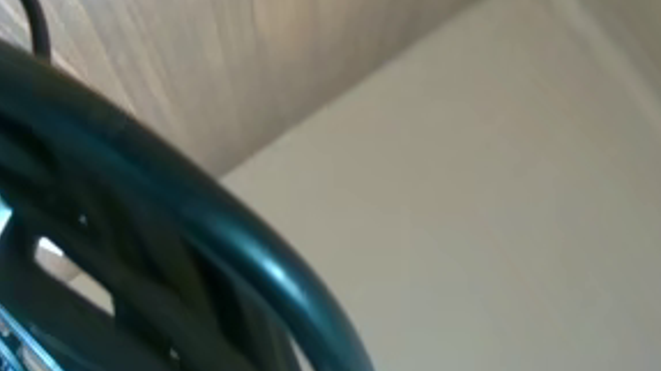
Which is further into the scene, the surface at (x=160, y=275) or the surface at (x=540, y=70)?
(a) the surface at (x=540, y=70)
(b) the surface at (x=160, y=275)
(a) the surface at (x=540, y=70)
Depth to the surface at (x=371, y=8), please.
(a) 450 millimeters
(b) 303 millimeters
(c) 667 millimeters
(c) 667 millimeters
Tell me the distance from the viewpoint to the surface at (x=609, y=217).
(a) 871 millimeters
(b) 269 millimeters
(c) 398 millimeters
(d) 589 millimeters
(a) 871 millimeters
